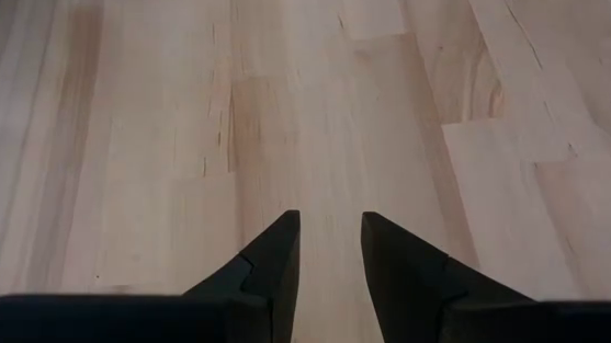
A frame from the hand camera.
From the lens, pixel [293, 31] is about 27.5 cm away.
From the lens, pixel [419, 212] is about 21.5 cm away.
From the lens, pixel [368, 67] is about 25.6 cm away.
From the lens, pixel [239, 237] is about 22.0 cm away.
From the lens, pixel [487, 149] is about 22.5 cm away.
From the lens, pixel [395, 305] is about 7.8 cm away.
